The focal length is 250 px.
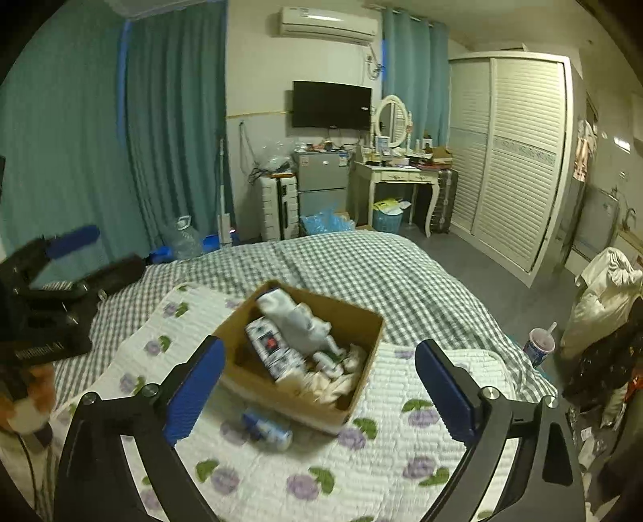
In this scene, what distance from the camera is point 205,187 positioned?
1960 mm

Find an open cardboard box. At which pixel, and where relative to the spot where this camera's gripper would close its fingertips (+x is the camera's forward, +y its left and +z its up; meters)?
(281,395), offset (0.142, 0.049, -0.117)

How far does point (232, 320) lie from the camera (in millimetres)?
350

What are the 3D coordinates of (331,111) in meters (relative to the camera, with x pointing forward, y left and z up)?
(1.833, -0.091, 1.367)

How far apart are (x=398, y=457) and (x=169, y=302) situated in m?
0.561

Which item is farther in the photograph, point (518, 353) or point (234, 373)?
point (518, 353)

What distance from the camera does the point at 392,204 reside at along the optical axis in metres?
2.205

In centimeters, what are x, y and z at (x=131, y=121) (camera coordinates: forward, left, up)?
(131.8, 157.1, 122.4)

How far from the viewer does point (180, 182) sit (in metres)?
1.834

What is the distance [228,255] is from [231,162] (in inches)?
62.32

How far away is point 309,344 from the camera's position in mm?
370

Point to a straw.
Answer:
(552, 328)

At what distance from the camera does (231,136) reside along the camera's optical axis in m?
1.772

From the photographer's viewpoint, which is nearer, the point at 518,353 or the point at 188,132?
the point at 518,353

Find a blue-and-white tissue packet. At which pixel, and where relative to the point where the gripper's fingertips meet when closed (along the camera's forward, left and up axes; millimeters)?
[269, 345], offset (221, 77, -76)

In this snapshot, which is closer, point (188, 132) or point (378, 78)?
point (188, 132)

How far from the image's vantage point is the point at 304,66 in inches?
62.79

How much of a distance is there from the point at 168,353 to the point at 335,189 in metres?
1.786

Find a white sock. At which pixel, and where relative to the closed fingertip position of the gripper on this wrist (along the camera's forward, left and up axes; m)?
[297,321], offset (0.235, 0.036, -0.041)

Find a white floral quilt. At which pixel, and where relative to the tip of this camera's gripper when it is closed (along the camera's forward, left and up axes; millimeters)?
(361,461), offset (143, -57, -238)

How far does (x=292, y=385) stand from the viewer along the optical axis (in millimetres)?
311

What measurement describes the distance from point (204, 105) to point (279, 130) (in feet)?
2.324
